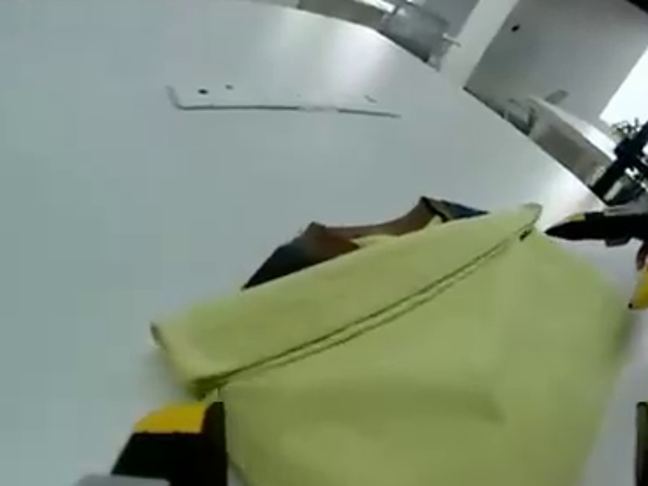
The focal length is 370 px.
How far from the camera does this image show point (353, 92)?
466 mm

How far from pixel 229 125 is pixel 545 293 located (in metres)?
0.303

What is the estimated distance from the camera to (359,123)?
0.395m

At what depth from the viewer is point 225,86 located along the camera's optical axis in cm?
35.1

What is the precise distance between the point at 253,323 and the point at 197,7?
0.678 m

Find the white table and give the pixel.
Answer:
[28,192]

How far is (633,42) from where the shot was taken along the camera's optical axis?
281.2cm

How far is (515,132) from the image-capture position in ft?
2.292

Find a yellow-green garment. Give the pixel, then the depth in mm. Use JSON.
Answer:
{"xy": [417, 385], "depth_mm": 163}

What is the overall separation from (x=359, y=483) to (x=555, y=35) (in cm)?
519.9

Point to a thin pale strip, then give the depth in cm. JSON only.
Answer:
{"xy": [283, 100], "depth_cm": 36.7}

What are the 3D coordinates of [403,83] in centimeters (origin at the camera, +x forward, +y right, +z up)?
(60.7, 12.7, 28.6)

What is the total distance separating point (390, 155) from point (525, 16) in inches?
200.37

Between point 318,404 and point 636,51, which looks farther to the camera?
point 636,51

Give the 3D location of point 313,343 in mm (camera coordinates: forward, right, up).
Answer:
(165, -6, -45)

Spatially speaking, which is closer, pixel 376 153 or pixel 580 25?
pixel 376 153

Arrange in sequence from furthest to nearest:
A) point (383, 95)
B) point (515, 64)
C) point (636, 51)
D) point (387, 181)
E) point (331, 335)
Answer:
point (515, 64) → point (636, 51) → point (383, 95) → point (387, 181) → point (331, 335)

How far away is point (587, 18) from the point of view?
10.303 feet

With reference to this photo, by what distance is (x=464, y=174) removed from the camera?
39.7cm

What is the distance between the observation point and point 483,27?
351.2cm
